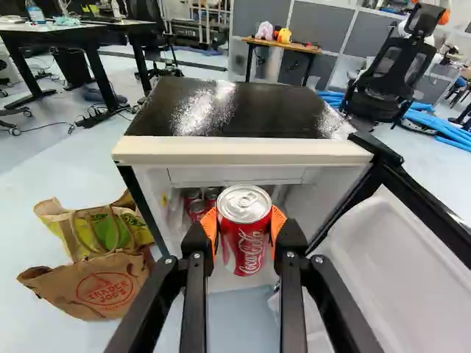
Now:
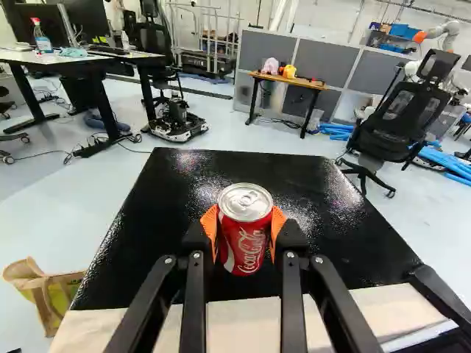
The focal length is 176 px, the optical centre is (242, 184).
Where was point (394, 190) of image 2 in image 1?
hidden
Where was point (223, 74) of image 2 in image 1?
[216, 45]
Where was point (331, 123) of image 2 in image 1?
[327, 91]
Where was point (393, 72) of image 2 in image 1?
[386, 32]
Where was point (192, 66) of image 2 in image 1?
[184, 37]
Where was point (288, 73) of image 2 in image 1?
[282, 37]
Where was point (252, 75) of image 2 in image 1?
[246, 40]
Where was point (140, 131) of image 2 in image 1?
[137, 102]
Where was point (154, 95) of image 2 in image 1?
[147, 67]
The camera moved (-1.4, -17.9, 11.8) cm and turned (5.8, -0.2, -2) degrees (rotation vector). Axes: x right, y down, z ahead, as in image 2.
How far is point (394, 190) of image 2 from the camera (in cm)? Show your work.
In image 1: hidden, so can't triangulate
Estimated depth ≈ 172.2 cm
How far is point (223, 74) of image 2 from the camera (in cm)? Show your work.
In image 1: (216, 45)
Lens distortion: small
With the camera's turn undone = (216, 45) rotated by (-5.8, 0.2, 2) degrees = (223, 71)
Shift in y = 71 − 74 = -3 px, too small to triangulate
Estimated depth ≈ 507.5 cm
